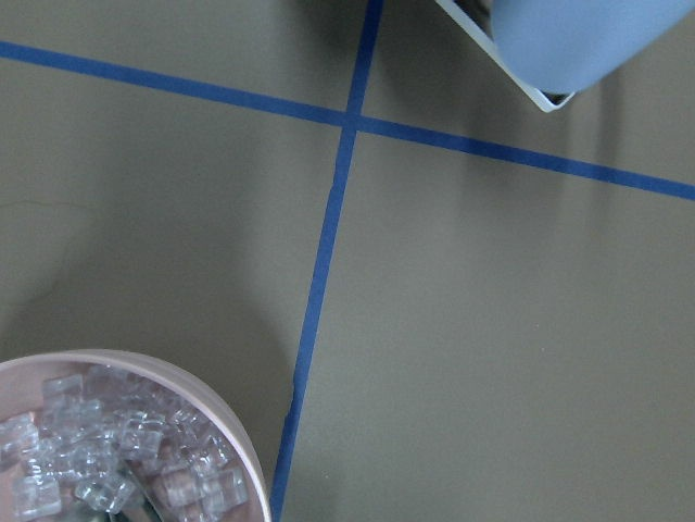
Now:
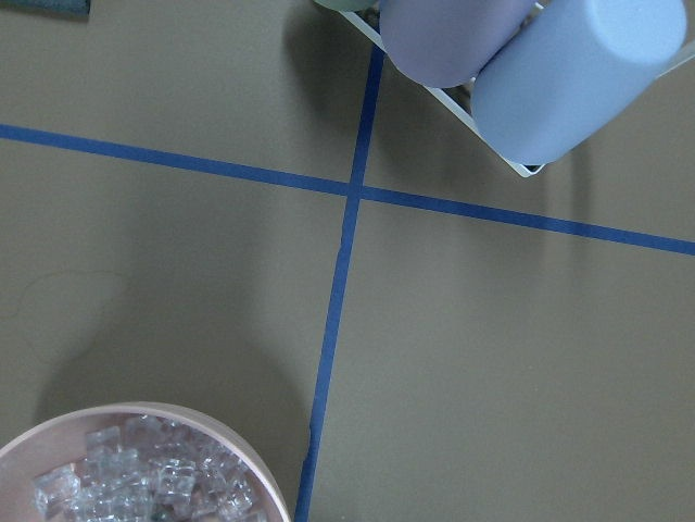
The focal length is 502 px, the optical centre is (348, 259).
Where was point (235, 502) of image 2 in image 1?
[207, 460]
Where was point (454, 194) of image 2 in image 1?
[464, 128]
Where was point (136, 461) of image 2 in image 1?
[97, 413]
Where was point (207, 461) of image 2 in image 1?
[178, 415]
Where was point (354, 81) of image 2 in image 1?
out of view
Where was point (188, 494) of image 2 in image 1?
[155, 449]
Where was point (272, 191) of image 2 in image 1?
[256, 118]
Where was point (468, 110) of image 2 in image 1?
[485, 29]
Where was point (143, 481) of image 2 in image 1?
[107, 434]
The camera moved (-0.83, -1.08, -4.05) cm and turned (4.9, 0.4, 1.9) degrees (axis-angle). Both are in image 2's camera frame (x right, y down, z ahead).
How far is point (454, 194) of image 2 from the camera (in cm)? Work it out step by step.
Match in image 1: (464, 128)
Lens distortion: small
Without the rotation = (464, 128) rotated by (-4.9, -0.4, -1.9) degrees = (455, 170)
Disparity in y = 170 - 194 = -24 px
Pixels from centre = 170 - 259 = -89 px
Depth = (focal length * move down - pixels from centre * move ahead) / disparity = (502 * (-1.08) - (-89) * (-4.05)) / (-24) = (-542.16 - 360.45) / (-24) = -902.61 / (-24) = 37.6 cm
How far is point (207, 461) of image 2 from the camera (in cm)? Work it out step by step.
Match in image 1: (178, 415)
Lens distortion: small
Without the rotation = (178, 415) rotated by (-4.9, -0.4, -1.9) degrees = (175, 470)
Disparity in x = 175 - 207 = -32 px
Pixels from centre = 175 - 348 = -173 px
Depth = (focal length * move right - pixels from centre * move ahead) / disparity = (502 * (-0.83) - (-173) * (-4.05)) / (-32) = (-416.66 - 700.65) / (-32) = -1117.31 / (-32) = 34.9 cm
